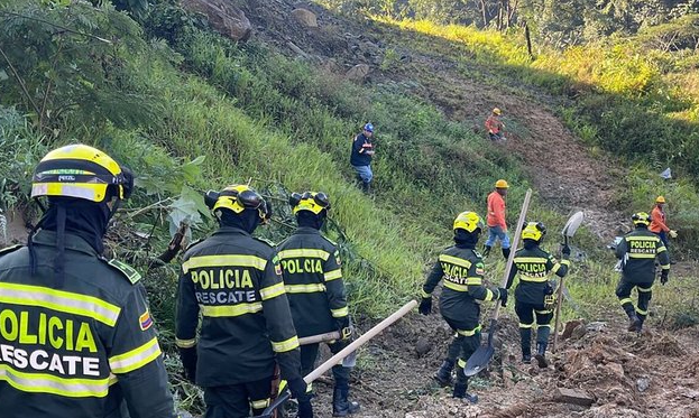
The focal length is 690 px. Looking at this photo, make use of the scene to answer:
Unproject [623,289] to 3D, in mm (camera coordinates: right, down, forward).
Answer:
(3635, 1072, 8986)

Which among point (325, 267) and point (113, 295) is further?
point (325, 267)

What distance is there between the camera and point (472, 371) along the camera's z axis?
248 inches

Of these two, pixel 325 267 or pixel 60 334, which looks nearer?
pixel 60 334

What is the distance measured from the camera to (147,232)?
6061 millimetres

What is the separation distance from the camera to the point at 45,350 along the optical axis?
8.39 feet

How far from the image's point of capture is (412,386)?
258 inches

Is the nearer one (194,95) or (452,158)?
(194,95)

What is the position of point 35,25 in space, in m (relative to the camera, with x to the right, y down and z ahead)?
(-2.79, -1.64, 6.20)

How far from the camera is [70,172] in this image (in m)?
2.60

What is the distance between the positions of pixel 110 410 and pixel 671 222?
46.8 ft

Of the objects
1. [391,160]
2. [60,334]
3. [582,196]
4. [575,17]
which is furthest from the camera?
[575,17]

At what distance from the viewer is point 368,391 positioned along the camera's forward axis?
6.31 metres

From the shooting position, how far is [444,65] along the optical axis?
2251 centimetres

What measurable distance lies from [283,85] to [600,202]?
26.1 feet

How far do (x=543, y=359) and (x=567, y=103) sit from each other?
14883mm

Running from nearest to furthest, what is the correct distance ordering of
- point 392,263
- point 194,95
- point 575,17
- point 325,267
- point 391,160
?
point 325,267 < point 392,263 < point 194,95 < point 391,160 < point 575,17

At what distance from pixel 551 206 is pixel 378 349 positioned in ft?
30.9

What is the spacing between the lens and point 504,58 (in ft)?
79.6

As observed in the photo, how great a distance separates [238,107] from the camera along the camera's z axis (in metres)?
12.4

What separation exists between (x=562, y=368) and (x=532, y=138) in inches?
469

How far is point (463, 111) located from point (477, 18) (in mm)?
23324

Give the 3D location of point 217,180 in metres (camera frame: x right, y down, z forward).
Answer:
(-1.65, -0.35, 8.61)
